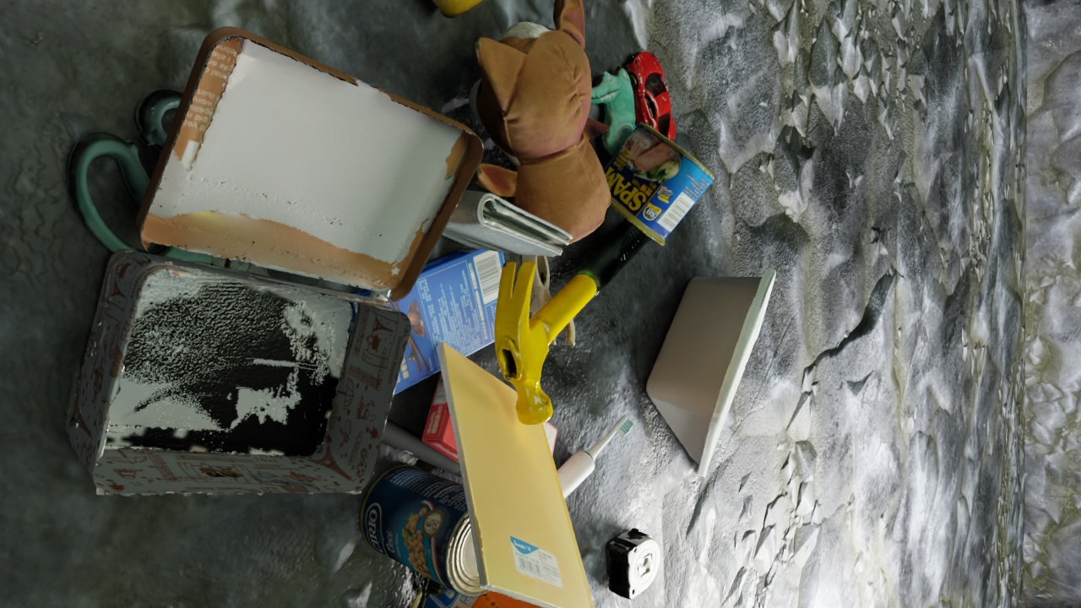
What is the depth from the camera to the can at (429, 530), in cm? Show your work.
Edge pixels: (360, 527), (485, 590)
Real size across the line of sight ≈ 11.1 cm
Size in the image = sqrt((485 - 360)^2 + (590 - 527)^2) = 140 px
Focal length ≈ 770 px
Distance from the camera = focal length * real size / size in the image = 770 * 11.1 / 140 = 61.0 cm
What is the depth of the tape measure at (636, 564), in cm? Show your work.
Edge pixels: (632, 528), (632, 599)
Real size across the line of sight ≈ 8.1 cm
Size in the image = 599 - 528 = 71 px
Distance from the camera = focal length * real size / size in the image = 770 * 8.1 / 71 = 87.8 cm
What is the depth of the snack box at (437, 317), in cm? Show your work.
Edge pixels: (499, 253), (395, 393)
Real size across the line of sight ≈ 14.5 cm
Size in the image = sqrt((499 - 395)^2 + (393 - 253)^2) = 174 px
Distance from the camera = focal length * real size / size in the image = 770 * 14.5 / 174 = 64.2 cm
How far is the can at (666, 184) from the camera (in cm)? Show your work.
Edge pixels: (616, 153), (689, 210)
Real size across the line of sight ≈ 9.1 cm
Size in the image = sqrt((689 - 616)^2 + (210 - 153)^2) = 93 px
Distance from the camera = focal length * real size / size in the image = 770 * 9.1 / 93 = 75.3 cm
